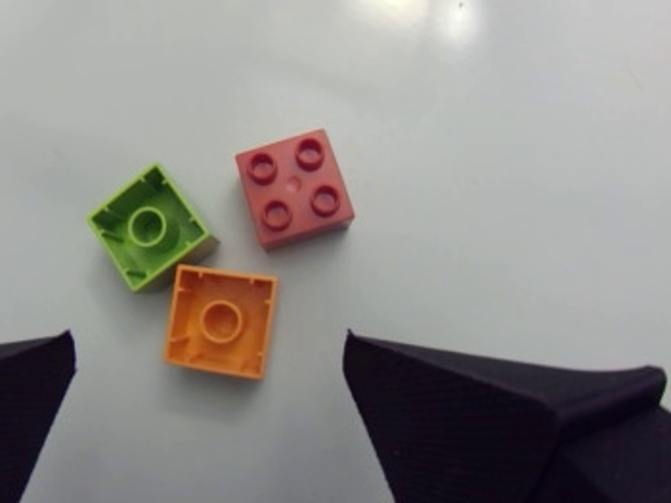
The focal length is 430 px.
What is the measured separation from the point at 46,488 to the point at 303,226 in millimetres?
152

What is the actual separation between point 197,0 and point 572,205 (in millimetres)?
186

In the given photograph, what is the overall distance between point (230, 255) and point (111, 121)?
0.251 feet

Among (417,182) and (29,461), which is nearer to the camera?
(29,461)

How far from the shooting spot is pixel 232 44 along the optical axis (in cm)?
16.3

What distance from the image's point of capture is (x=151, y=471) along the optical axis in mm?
139

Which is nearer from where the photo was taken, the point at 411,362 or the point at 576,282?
the point at 411,362

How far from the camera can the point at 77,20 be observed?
0.160 meters

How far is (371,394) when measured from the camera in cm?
9.9

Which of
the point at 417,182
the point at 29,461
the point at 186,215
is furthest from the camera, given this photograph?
the point at 417,182

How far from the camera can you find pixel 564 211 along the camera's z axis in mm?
165

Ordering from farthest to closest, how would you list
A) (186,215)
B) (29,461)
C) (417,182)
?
(417,182) > (186,215) > (29,461)

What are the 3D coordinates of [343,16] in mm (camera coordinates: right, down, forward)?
(9, -100, 168)

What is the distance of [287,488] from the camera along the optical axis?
14.3 cm

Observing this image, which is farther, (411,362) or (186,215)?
(186,215)

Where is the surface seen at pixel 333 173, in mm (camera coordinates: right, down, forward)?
(0, -25, 138)

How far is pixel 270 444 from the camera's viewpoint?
0.476 feet

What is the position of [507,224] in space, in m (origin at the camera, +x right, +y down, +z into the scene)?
(0.069, -0.010, 0.162)

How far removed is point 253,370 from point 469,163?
0.110 m

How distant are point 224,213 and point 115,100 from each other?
0.070 metres

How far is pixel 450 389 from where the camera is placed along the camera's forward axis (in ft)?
0.233

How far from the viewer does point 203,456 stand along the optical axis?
0.142 metres

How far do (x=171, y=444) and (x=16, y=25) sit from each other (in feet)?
0.721
